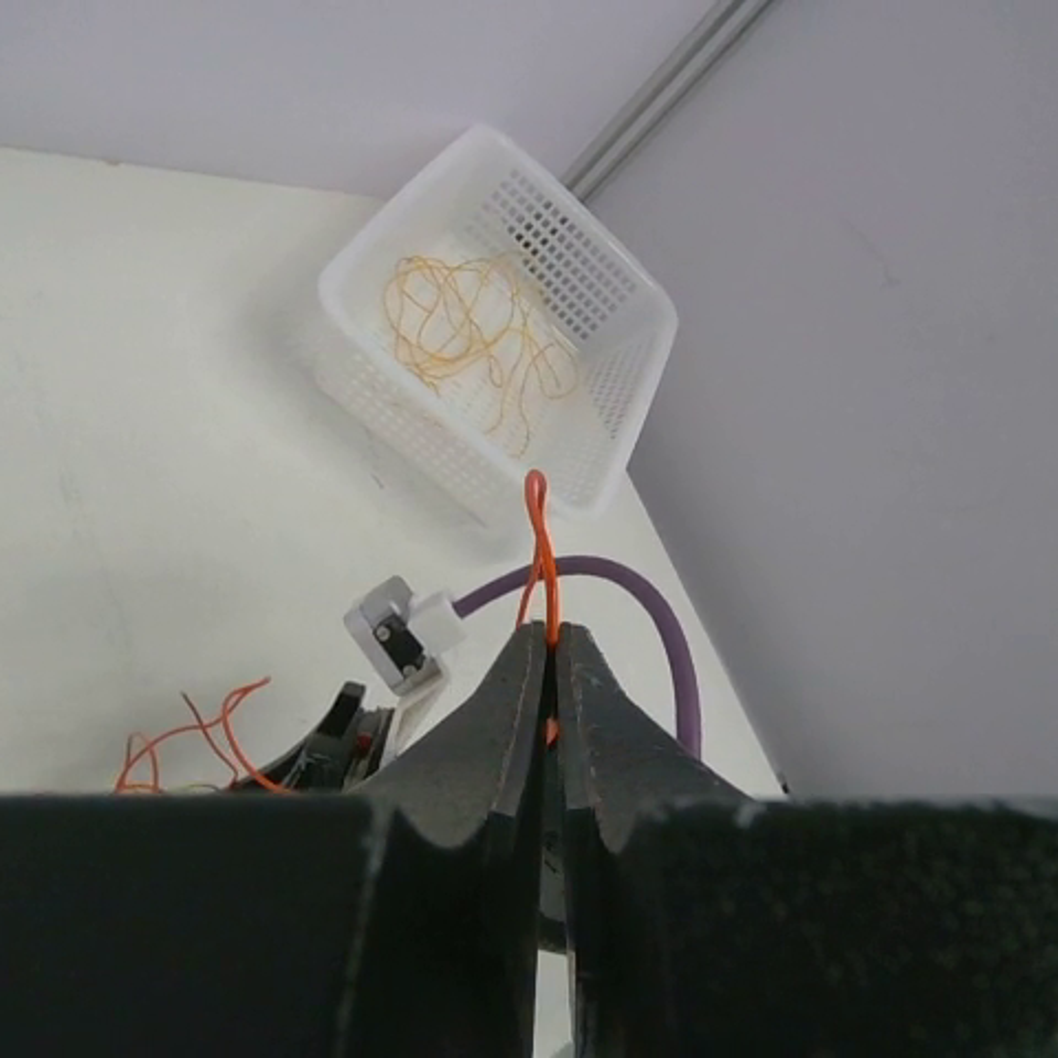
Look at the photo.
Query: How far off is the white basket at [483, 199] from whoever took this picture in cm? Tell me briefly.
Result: About 83.3cm from the camera.
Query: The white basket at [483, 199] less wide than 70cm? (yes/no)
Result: Yes.
